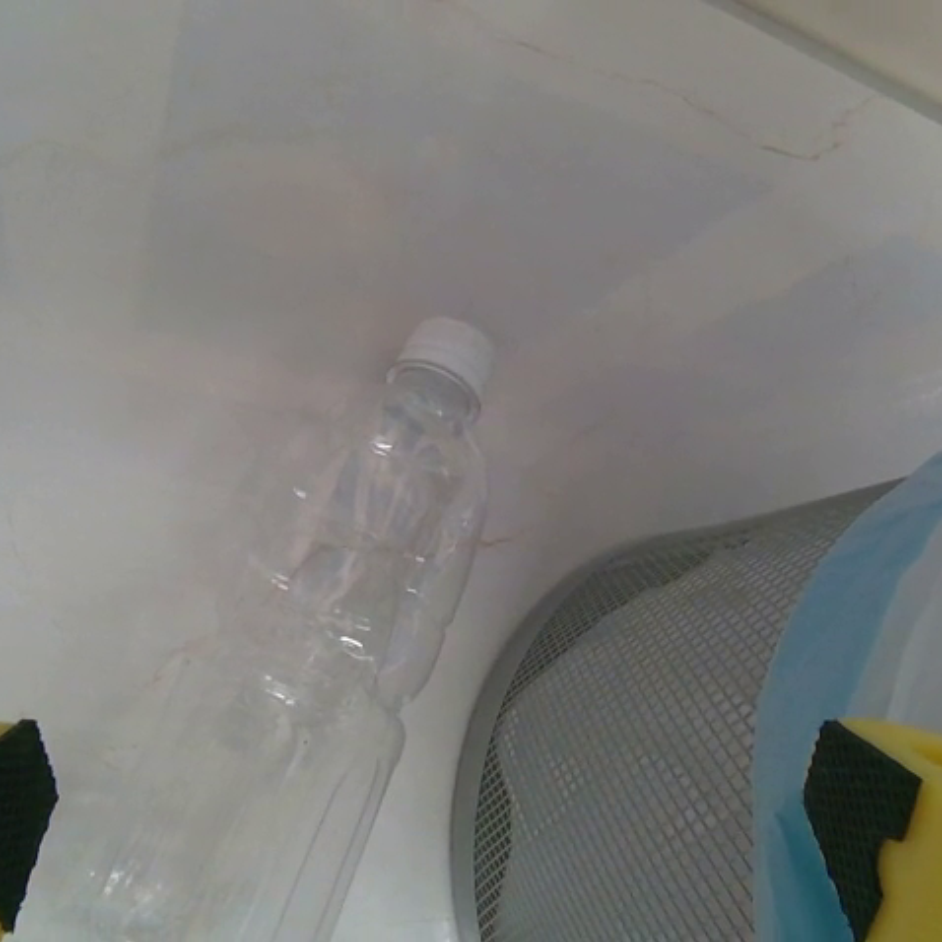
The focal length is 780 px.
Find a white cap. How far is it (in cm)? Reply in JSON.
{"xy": [452, 345], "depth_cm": 24.1}
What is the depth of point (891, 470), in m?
0.362
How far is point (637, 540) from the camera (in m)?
0.290
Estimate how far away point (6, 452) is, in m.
0.217
